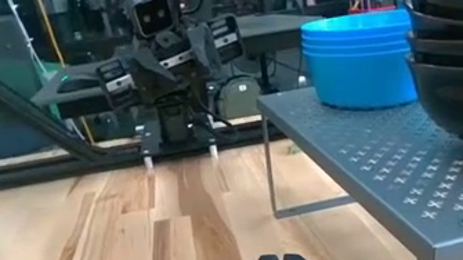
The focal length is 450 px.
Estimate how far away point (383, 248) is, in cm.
43.1
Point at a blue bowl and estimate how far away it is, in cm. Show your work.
Location: (364, 82)
Edges: (359, 54), (361, 108)
Span in the image = √((361 − 359)² + (108 − 54)²) = 54 px
Real span ≈ 4.3 cm
Depth = focal length × real span ÷ span in the image = 450 × 4.3 ÷ 54 = 35.8 cm
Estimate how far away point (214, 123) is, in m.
0.787
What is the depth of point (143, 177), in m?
0.693
